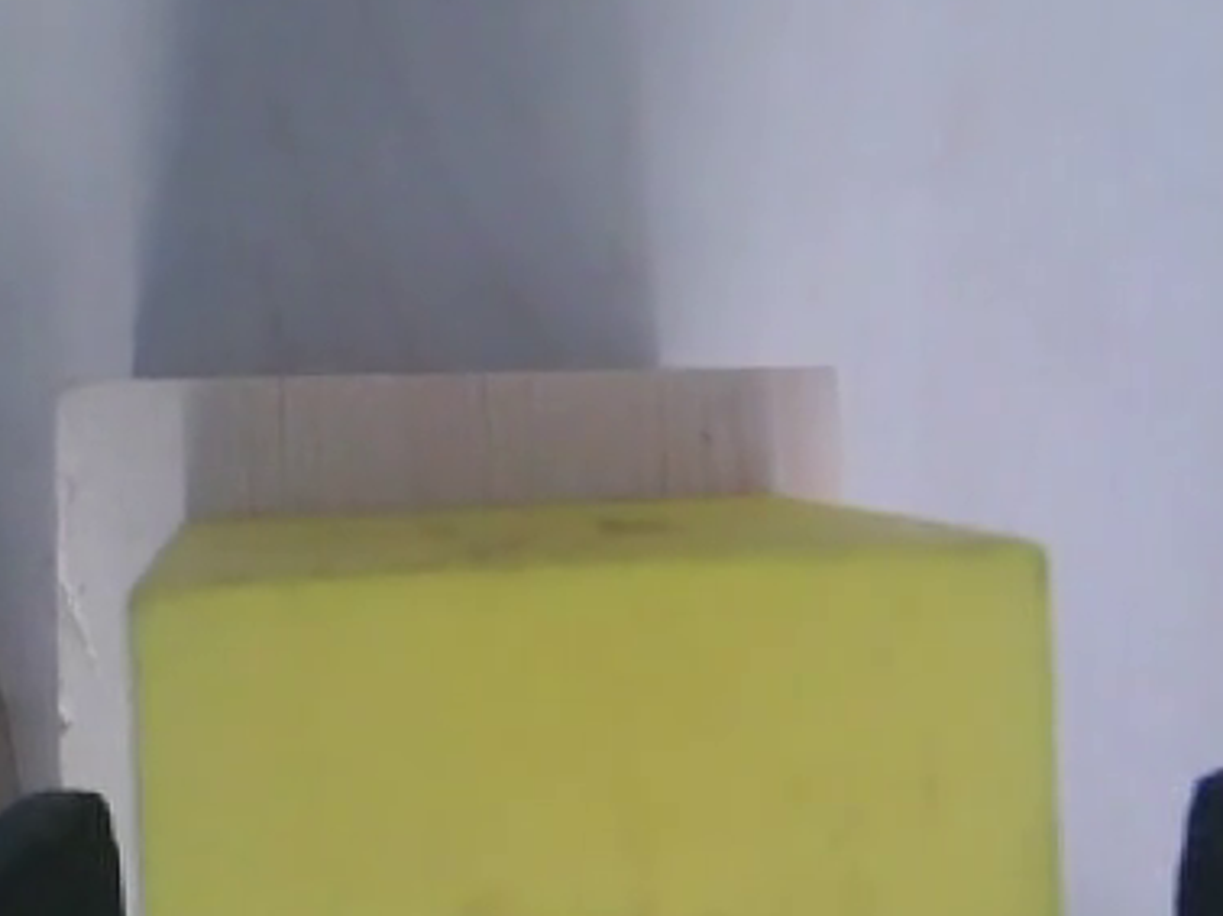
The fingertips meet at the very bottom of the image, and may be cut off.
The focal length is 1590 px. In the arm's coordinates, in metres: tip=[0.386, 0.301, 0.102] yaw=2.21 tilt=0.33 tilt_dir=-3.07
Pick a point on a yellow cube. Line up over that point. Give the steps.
Yellow cube: pixel (596, 849)
Where the gripper would land: (653, 903)
Offset right in the image ≈ -0.008 m
Offset up in the image ≈ 0.010 m
Image right, in the arm's axes = (cos(yaw), sin(yaw)) = (cos(2.21), sin(2.21)) = (-0.597, 0.803)
Image up, in the arm's axes = (-sin(yaw), cos(yaw)) = (-0.803, -0.597)
Move = offset right · image right + offset up · image up = -0.008 · (-0.597, 0.803) + 0.010 · (-0.803, -0.597) = (-0.003, -0.012) m
Goal = tip + move = (0.386, 0.301) + (-0.003, -0.012) = (0.383, 0.289) m
Distance to move = √((-0.003)² + (-0.012)²) = 0.012 m
Lined up to begin with (within 0.02 m)? 0.012 < 0.02, so yes
